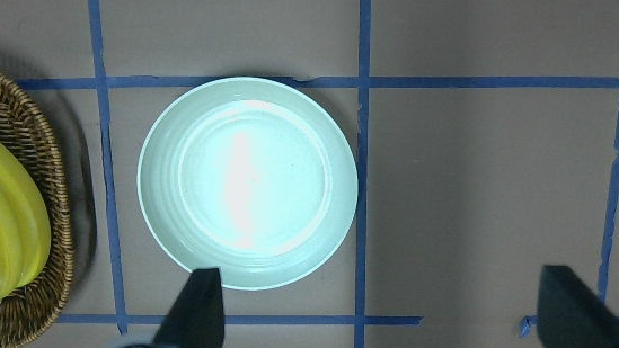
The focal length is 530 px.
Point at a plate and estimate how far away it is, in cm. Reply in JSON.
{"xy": [248, 177], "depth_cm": 48.8}
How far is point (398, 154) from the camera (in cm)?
49.0
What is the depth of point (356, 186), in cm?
47.2
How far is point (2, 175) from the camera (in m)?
0.45
